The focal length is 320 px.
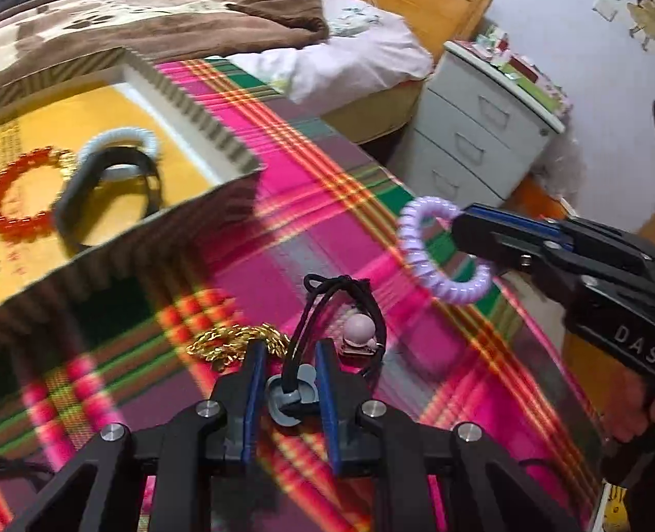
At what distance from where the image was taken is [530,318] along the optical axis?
209mm

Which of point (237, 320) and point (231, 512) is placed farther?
point (237, 320)

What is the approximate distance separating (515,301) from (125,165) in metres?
0.281

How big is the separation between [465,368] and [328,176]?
0.503 ft

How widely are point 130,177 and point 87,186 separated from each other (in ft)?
0.105

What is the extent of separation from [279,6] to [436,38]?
2.017 ft

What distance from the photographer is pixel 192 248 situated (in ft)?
0.483

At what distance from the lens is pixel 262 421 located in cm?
11.4

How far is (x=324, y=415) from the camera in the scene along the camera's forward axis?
0.085 meters

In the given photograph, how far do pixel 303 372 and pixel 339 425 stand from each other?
0.157 ft

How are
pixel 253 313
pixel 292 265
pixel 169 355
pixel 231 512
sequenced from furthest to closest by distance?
1. pixel 292 265
2. pixel 253 313
3. pixel 169 355
4. pixel 231 512

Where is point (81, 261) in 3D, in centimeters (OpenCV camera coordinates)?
(-8.9, -0.2, 9.0)

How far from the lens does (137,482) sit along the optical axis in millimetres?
55

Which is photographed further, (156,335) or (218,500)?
(156,335)

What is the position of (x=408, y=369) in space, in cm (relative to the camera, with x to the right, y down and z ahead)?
(4.2, 5.2, 15.0)

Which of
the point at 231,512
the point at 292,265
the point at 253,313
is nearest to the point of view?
the point at 231,512

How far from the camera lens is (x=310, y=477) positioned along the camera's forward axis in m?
0.106

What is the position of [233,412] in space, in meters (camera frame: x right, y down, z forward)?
(-0.025, 0.040, 0.076)

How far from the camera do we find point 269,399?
0.380ft

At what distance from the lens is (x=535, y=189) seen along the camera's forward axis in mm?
980

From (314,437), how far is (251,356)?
0.156ft

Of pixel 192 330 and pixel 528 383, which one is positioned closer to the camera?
pixel 192 330

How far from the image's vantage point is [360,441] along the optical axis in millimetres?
71
